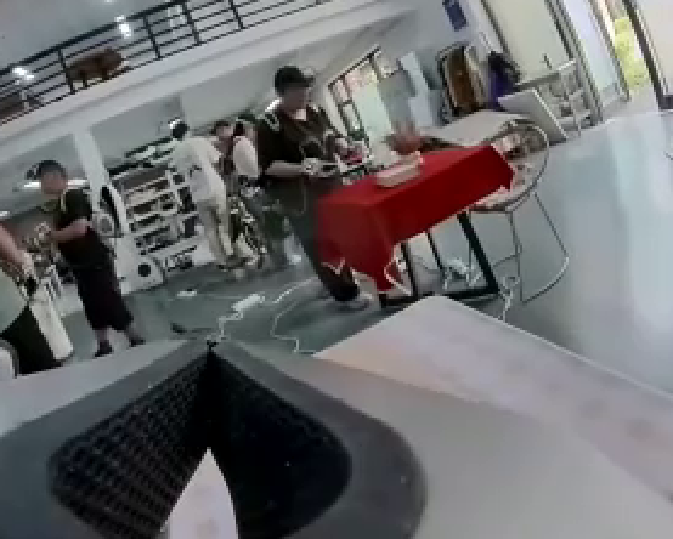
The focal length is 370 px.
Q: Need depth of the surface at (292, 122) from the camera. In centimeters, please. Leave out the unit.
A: 200.6
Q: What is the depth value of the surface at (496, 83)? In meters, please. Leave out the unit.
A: 3.965
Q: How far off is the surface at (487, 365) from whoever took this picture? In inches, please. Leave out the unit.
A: 25.2
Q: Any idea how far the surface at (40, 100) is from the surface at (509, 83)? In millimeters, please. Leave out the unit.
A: 6132
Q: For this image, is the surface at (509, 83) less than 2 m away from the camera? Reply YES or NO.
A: NO
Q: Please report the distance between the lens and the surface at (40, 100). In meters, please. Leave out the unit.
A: 3.611
